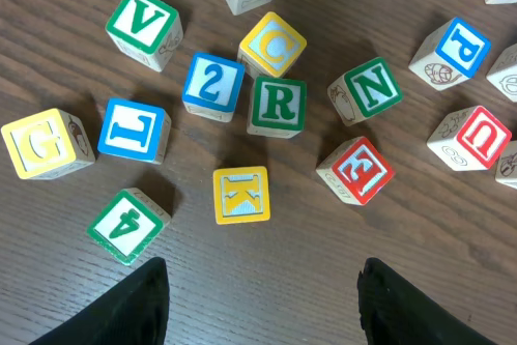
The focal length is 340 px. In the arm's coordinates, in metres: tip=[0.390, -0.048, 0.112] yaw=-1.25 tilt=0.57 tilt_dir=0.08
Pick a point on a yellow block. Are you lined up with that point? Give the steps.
Yellow block: pixel (241, 182)
Where the gripper would land: (230, 229)
Error right in the picture ~ 0.003 m
Error up in the picture ~ 0.029 m
Picture right, in the arm's axes = (cos(yaw), sin(yaw)) = (cos(-1.25), sin(-1.25)) = (0.315, -0.949)
Picture up, in the arm's axes = (-sin(yaw), cos(yaw)) = (0.949, 0.315)
Move = error right * picture right + error up * picture up = 0.003 * (0.315, -0.949) + 0.029 * (0.949, 0.315) = (0.028, 0.006) m
New position = tip + move = (0.390, -0.048) + (0.028, 0.006) = (0.418, -0.042) m
Distance to move = sqrt(0.028**2 + 0.006**2) = 0.029 m
Lined up (within 0.02 m)? 0.029 >= 0.02, so no
